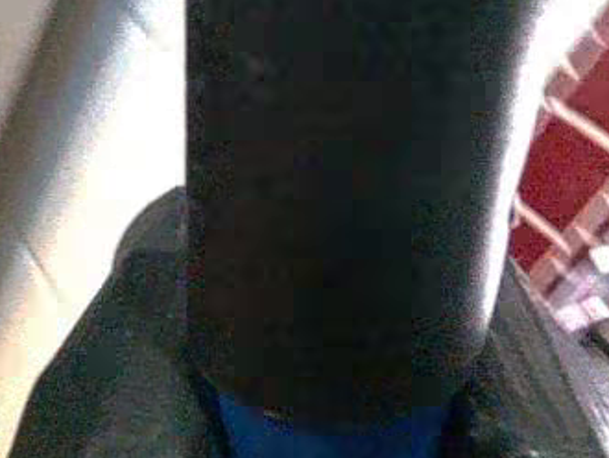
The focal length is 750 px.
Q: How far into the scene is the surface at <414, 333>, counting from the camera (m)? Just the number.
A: 0.058
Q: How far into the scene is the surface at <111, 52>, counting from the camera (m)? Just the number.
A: 0.560
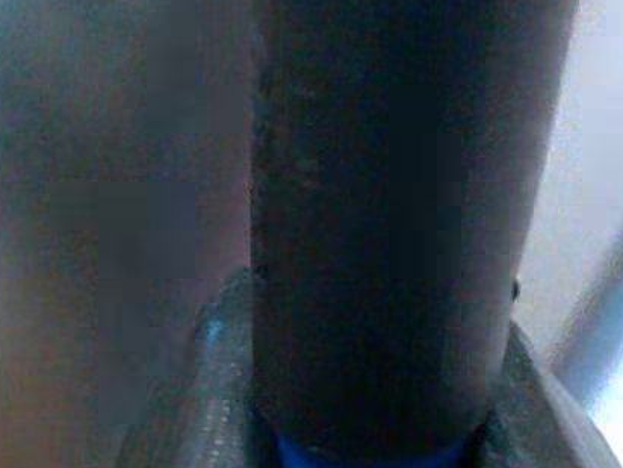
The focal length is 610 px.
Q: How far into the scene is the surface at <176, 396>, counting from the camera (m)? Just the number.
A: 0.064
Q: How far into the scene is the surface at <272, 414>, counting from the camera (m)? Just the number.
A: 0.059
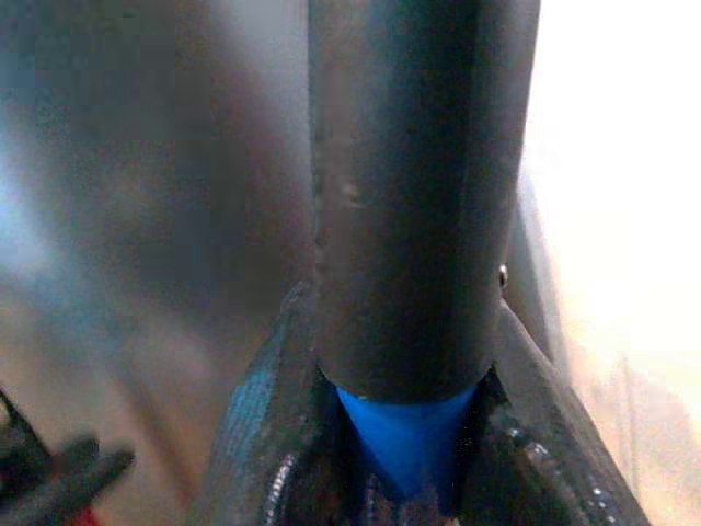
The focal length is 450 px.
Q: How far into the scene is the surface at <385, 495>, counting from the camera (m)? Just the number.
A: 0.064
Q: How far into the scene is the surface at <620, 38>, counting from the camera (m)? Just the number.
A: 0.302
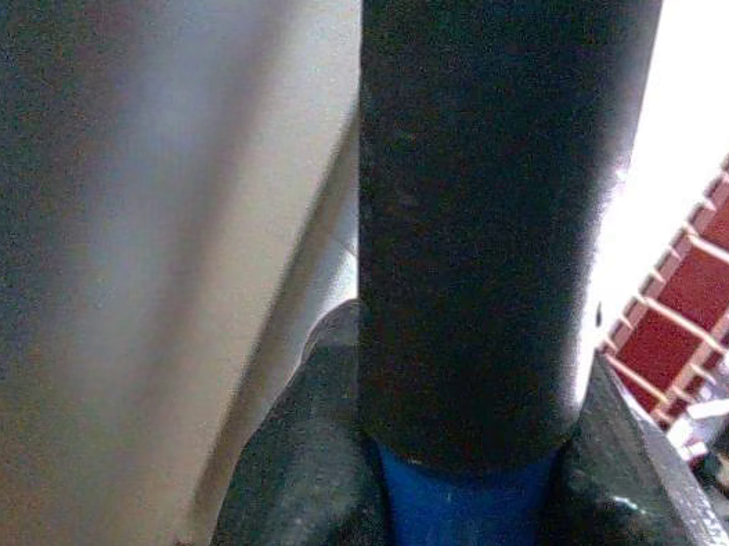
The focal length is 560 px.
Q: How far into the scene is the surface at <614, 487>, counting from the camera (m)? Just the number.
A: 0.056
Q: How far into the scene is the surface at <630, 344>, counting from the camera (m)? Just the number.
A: 0.366
